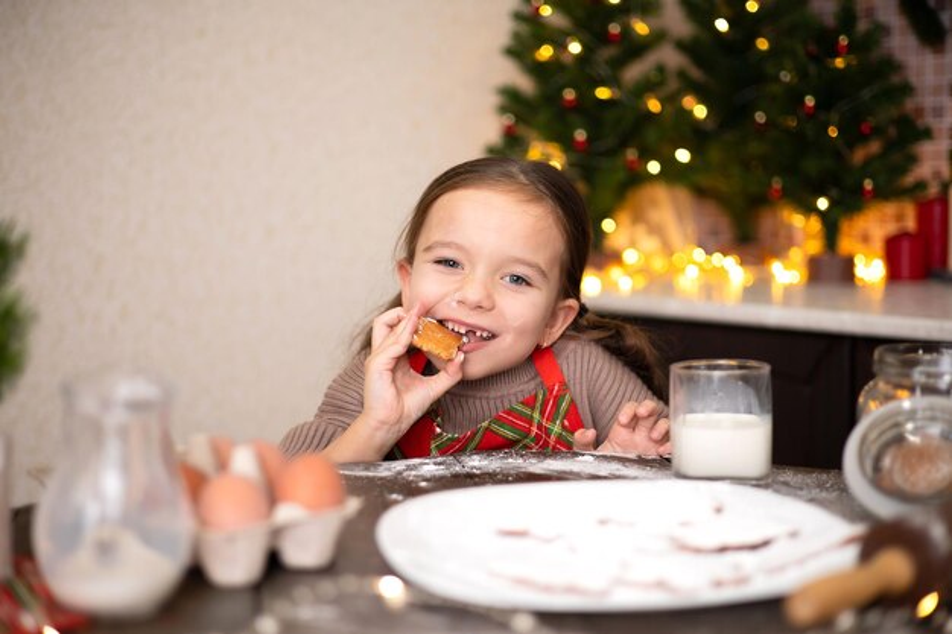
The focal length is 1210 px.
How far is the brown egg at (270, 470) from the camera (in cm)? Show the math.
Edge pixels: (254, 441), (275, 493)
True size ≈ 4.1 cm
Size in the image = sqrt((275 - 254)^2 + (493 - 441)^2) = 56 px
Distance = focal length * true size / size in the image = 1210 * 4.1 / 56 = 88.6 cm
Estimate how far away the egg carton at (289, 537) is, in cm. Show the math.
Edge pixels: (197, 545), (363, 504)
True size ≈ 11.6 cm
Size in the image = sqrt((363 - 197)^2 + (545 - 504)^2) = 171 px
Distance = focal length * true size / size in the image = 1210 * 11.6 / 171 = 82.1 cm
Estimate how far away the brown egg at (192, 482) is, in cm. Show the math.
Edge pixels: (180, 461), (195, 502)
True size ≈ 3.1 cm
Size in the image = sqrt((195 - 180)^2 + (502 - 461)^2) = 44 px
Distance = focal length * true size / size in the image = 1210 * 3.1 / 44 = 85.2 cm
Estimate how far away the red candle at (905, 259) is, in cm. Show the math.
Edge pixels: (905, 231), (905, 281)
True size ≈ 11.6 cm
Size in the image = 281 - 231 = 50 px
Distance = focal length * true size / size in the image = 1210 * 11.6 / 50 = 280.7 cm
